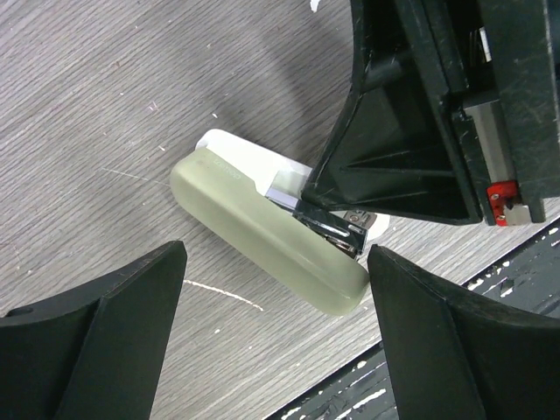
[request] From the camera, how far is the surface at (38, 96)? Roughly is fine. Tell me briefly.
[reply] Roughly 182 mm.
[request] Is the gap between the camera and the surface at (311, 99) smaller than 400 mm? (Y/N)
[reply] Y.
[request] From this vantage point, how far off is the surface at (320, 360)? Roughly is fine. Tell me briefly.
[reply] 218 mm or so.
